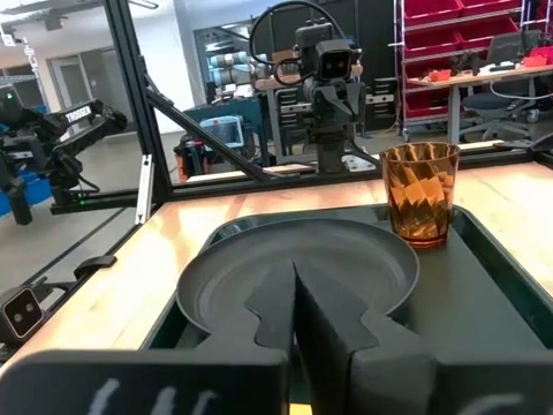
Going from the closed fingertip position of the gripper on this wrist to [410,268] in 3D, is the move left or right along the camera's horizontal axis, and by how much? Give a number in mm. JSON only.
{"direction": "right", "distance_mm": 123}

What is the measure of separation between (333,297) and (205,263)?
0.35 meters

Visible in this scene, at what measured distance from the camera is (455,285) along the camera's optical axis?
1.227 feet

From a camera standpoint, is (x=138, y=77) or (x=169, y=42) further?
(x=169, y=42)

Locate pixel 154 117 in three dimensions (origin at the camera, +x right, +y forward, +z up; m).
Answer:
(-0.249, 0.744, 0.185)

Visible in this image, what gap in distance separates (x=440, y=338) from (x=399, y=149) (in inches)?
9.75

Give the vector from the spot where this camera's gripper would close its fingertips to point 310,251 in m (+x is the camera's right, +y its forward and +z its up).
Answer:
(0.036, 0.343, -0.035)

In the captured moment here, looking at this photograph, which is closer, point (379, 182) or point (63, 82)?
point (379, 182)

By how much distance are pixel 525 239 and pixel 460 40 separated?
3935 mm

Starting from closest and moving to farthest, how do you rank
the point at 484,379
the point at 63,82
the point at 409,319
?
the point at 484,379, the point at 409,319, the point at 63,82

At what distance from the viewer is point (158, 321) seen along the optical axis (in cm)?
34.2

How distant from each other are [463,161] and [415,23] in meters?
3.59

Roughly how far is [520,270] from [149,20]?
5.01m

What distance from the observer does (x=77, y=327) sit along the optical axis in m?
0.39

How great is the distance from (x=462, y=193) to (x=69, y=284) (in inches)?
23.07

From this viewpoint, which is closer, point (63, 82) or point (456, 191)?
point (456, 191)

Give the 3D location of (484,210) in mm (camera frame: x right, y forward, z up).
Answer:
(282, 520, -4)

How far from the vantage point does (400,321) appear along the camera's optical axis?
330mm

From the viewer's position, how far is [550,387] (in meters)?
0.04

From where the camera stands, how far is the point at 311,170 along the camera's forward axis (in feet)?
2.57

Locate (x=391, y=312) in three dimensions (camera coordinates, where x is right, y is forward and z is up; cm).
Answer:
(8.9, 29.4, -8.2)

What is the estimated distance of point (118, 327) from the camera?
37.8 centimetres

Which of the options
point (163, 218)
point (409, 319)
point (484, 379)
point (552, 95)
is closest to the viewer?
point (484, 379)

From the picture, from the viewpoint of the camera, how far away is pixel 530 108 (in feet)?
11.90

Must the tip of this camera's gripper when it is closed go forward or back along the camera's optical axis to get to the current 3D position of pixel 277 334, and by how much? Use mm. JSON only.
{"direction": "back", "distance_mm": 47}

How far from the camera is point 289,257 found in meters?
0.45

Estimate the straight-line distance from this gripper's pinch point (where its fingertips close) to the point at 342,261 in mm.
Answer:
330
